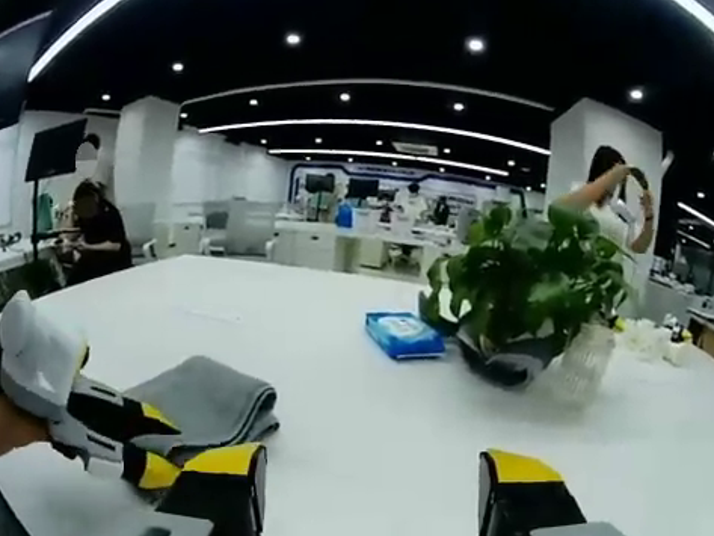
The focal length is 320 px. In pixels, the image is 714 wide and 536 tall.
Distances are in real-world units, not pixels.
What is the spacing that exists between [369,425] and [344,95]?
486.5 centimetres

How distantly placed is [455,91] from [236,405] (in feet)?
14.610

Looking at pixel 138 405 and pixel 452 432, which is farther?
pixel 452 432

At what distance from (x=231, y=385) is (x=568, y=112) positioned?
4.437 m

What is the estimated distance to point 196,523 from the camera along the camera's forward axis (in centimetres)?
5.1

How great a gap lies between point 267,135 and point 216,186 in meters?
1.387

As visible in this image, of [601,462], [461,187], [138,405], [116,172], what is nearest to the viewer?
[138,405]

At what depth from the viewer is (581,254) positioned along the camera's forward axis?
1.331 feet

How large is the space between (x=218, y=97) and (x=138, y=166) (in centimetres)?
151.7

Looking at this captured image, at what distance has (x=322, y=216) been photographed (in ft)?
19.857

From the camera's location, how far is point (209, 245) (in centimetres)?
250.7

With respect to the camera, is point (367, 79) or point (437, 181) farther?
point (437, 181)

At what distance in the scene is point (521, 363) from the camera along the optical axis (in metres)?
0.434

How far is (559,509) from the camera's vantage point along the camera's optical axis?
0.172 feet

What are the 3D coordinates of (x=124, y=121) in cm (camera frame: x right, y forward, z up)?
(-311.6, 313.4, 207.9)

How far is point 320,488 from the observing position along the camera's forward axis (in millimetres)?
247

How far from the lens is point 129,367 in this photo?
0.394 meters

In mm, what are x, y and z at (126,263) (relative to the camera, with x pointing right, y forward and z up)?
(-1703, 1914, 84)

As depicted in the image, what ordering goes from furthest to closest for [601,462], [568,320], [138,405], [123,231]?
[123,231], [568,320], [601,462], [138,405]

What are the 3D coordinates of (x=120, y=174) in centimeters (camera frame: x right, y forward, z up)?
(-311.2, 324.1, 133.3)

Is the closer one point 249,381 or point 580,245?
point 249,381

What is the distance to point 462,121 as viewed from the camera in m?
4.675

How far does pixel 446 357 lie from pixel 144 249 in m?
2.354
